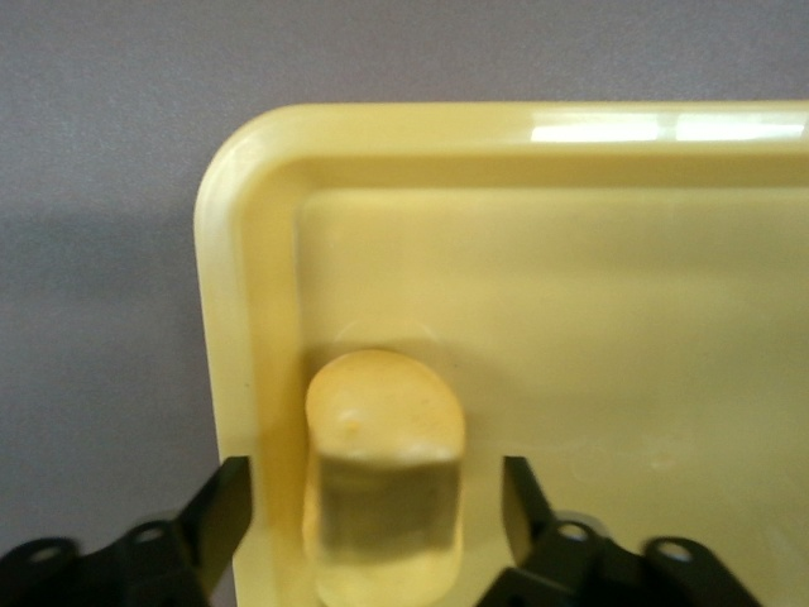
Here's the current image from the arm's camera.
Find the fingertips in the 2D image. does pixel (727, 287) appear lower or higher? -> Higher.
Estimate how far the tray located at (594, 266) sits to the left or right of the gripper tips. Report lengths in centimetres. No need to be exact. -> Right by 8 centimetres.
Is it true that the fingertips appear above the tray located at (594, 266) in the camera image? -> No.
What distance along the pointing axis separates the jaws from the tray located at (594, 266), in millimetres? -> 26 millimetres.
